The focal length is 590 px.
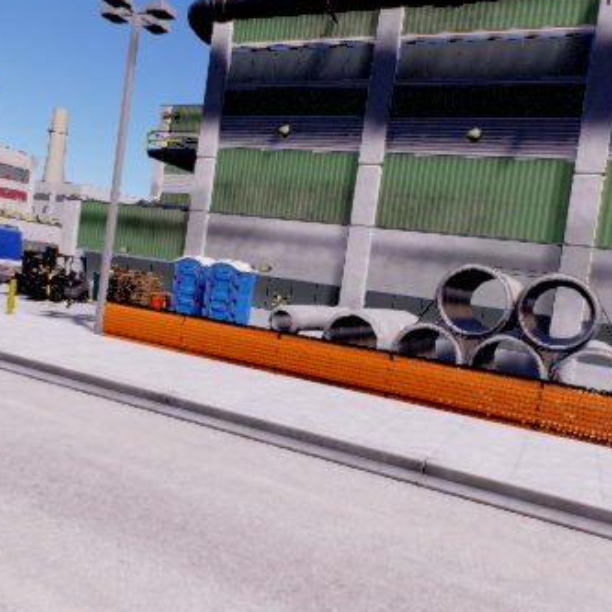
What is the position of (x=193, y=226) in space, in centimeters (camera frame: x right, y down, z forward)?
(-523, -371, 2719)

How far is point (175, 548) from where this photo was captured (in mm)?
5886

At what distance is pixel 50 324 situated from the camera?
1857 centimetres

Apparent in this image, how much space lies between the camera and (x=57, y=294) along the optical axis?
88.1 feet

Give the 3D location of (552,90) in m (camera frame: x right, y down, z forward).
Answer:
(8.82, -7.74, 21.14)

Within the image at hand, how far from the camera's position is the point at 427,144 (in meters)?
23.0

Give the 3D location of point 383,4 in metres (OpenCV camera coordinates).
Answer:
(2.92, -11.51, 22.29)

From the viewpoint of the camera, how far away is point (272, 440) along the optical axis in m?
9.91

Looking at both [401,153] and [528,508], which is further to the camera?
[401,153]

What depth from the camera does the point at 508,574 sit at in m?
6.39

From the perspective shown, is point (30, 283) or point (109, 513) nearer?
point (109, 513)

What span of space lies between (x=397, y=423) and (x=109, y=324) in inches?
389

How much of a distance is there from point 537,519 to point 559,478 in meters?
1.45

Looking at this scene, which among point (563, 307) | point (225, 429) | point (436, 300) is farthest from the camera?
point (563, 307)

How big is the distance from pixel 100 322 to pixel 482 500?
1310 cm

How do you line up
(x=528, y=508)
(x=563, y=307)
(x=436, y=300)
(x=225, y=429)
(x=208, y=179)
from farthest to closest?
(x=208, y=179) > (x=563, y=307) > (x=436, y=300) > (x=225, y=429) > (x=528, y=508)

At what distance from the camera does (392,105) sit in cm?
2357

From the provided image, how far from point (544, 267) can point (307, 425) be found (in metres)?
14.2

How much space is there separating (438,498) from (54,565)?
5.21m

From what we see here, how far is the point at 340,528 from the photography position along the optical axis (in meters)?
6.94

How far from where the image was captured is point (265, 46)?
25969 millimetres

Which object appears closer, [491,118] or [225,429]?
[225,429]

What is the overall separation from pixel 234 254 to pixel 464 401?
51.1 feet
